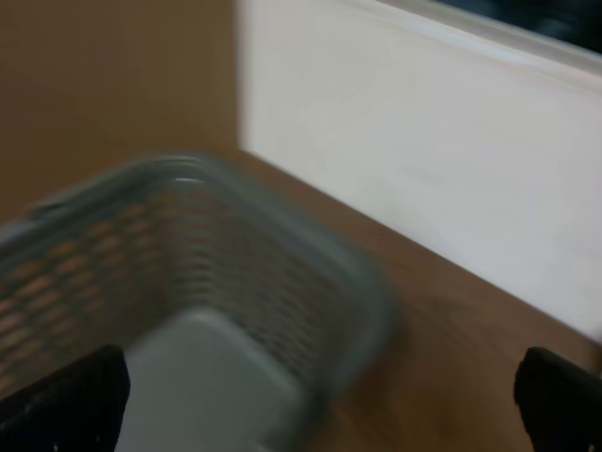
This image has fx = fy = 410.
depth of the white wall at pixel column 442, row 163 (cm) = 62
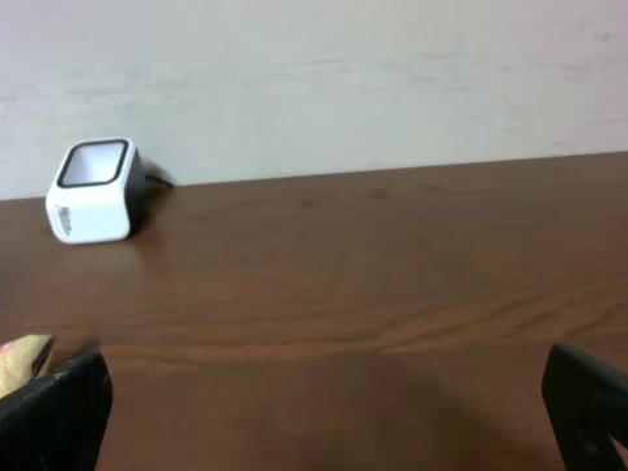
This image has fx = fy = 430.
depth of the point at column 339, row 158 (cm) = 58
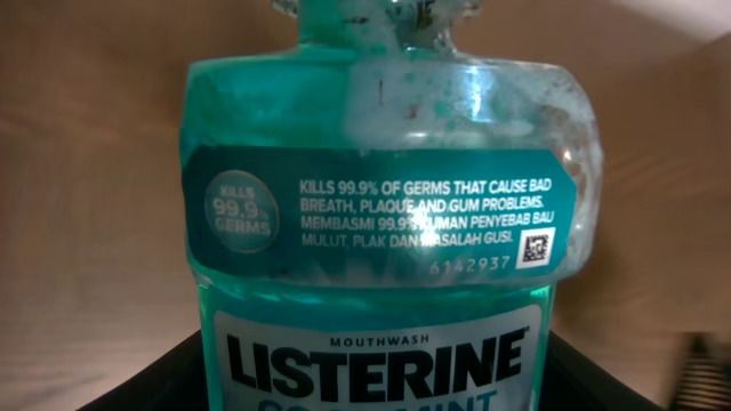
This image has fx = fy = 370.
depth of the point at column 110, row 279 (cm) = 29
